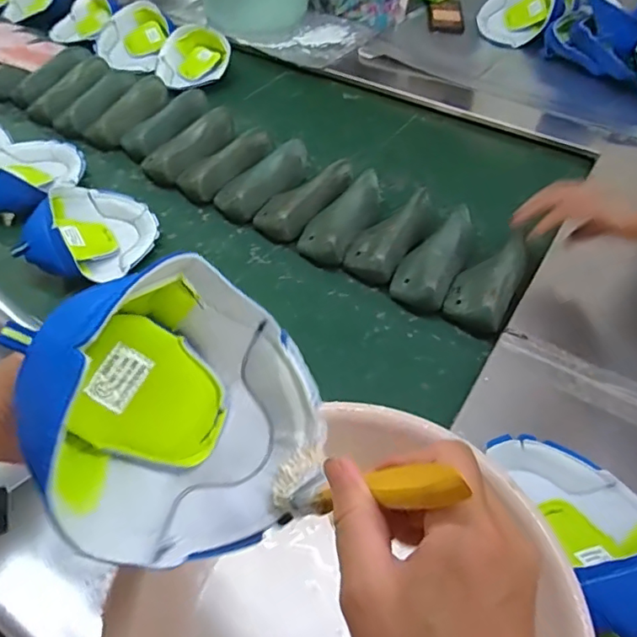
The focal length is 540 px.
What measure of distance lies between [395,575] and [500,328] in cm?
53.3

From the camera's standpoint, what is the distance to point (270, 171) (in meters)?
0.87

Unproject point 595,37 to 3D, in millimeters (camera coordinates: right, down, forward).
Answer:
(538, -546, 1046)

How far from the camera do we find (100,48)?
1.20 metres

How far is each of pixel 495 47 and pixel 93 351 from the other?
1222 mm

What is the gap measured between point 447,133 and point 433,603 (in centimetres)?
99.4

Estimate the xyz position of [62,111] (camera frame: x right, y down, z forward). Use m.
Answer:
(-0.471, -0.381, 0.992)

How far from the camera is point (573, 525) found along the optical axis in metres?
0.49

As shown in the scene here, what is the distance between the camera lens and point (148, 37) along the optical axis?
121.1 centimetres

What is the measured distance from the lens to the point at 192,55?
115.5 centimetres

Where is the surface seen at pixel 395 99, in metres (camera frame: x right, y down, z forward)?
(0.162, -0.459, 1.131)

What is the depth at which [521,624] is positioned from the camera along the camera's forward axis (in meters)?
0.20

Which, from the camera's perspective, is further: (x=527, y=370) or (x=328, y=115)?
(x=328, y=115)

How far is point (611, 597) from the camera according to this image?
41.5cm

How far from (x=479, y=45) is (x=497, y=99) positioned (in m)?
0.17

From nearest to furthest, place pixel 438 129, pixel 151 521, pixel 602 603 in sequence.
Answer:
1. pixel 151 521
2. pixel 602 603
3. pixel 438 129

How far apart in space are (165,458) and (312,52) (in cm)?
113.6

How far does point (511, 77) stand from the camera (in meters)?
1.16

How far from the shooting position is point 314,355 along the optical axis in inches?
26.91

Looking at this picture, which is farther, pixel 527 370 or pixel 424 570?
pixel 527 370

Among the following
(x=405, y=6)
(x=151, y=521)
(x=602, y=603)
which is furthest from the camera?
(x=405, y=6)

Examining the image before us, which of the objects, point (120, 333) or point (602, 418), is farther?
point (602, 418)

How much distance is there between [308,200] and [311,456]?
54.8cm
